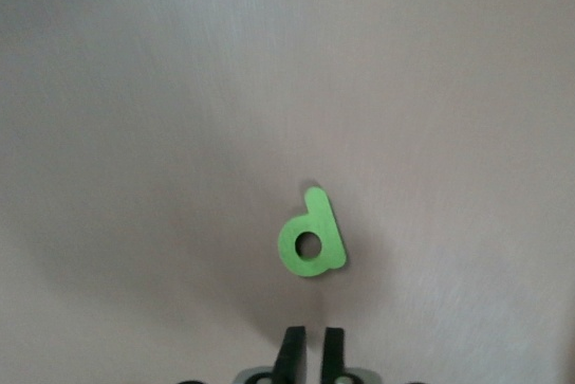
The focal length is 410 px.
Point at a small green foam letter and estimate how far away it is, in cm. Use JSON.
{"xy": [319, 222], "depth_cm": 15.9}
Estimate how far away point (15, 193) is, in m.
0.156
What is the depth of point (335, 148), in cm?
15.8
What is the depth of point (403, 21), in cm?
15.2
